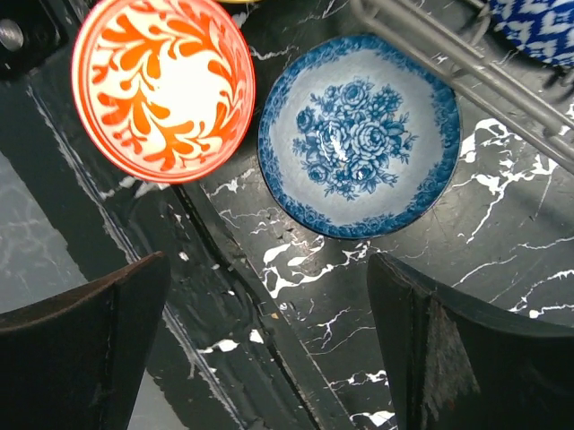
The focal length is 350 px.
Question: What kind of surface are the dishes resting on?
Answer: Black marble-look surface with white veins

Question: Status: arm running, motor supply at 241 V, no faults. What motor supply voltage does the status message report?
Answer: The motor supply is reported at 241 V.

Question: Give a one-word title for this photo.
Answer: Dishware

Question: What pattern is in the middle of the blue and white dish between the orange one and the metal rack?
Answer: A bunch of blue roses

Question: Is the spot at 290,21 nearer the camera than the spot at 310,373 is? (Y/N)
Answer: Y

